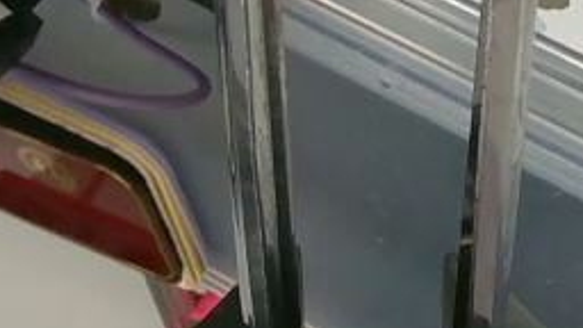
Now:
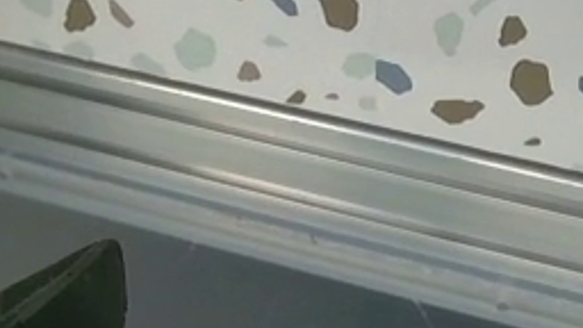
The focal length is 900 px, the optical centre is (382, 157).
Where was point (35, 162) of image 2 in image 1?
[426, 85]
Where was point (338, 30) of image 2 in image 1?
out of view
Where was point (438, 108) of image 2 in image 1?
out of view
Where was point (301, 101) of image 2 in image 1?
out of view
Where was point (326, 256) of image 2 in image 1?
out of view
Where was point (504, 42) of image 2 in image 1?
out of view
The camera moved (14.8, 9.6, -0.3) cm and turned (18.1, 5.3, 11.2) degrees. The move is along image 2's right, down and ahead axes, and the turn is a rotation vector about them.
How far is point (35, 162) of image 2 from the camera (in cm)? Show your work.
In image 1: (426, 85)
Lens distortion: small
Without the rotation = (426, 85) rotated by (-18.1, -5.3, -11.2) degrees = (356, 373)
Disparity in x = 356 − 35 = 321 px
Pixels from centre = 356 − 382 = -26 px
Depth = (focal length × move right − pixels from centre × move ahead) / disparity = (900 × 14.8 − (-26) × (-0.3)) / 321 = (13320 − 7.8) / 321 = 13312.2 / 321 = 41.5 cm
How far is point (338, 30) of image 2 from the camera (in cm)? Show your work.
In image 1: out of view, so can't triangulate
Depth by eye ≈ 31.6 cm
